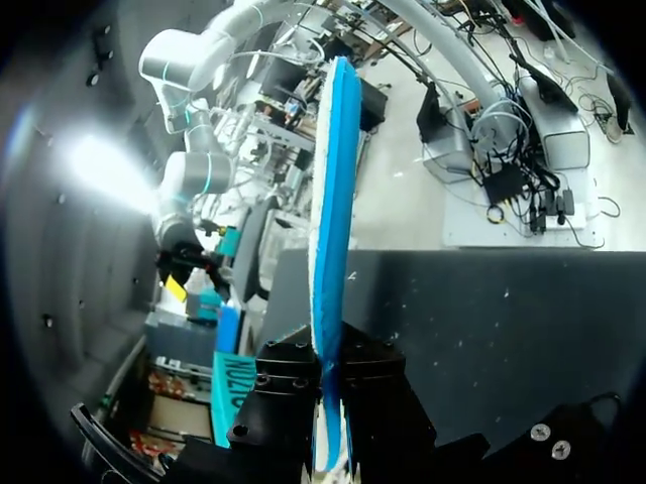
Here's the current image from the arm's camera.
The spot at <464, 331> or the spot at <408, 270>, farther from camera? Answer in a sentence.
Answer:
Ranking the spot at <464, 331> and the spot at <408, 270> by depth, the farther comes out as the spot at <408, 270>.
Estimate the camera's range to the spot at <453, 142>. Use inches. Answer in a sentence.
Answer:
The z-distance from the camera to the spot at <453, 142> is 27.3 in.
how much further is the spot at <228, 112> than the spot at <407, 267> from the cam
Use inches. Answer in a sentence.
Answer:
The depth gap between the spot at <407, 267> and the farther spot at <228, 112> is 50.5 in.
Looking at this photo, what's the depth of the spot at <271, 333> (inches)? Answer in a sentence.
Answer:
The estimated depth of the spot at <271, 333> from the camera is 23.7 in.
